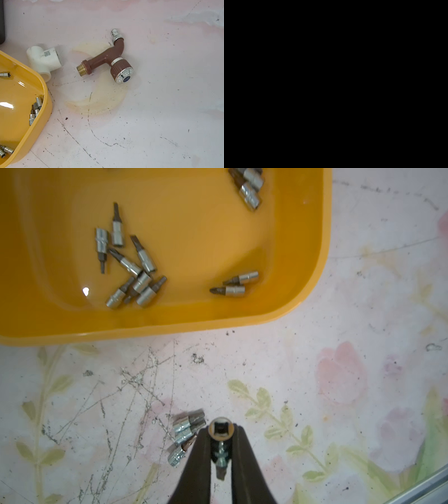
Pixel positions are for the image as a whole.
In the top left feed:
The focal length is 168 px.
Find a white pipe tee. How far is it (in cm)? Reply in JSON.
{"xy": [44, 60], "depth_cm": 31.1}
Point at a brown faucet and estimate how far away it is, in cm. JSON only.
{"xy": [107, 59], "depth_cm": 32.0}
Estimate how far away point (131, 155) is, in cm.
29.5
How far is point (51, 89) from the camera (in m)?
0.334
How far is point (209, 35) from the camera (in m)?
0.345
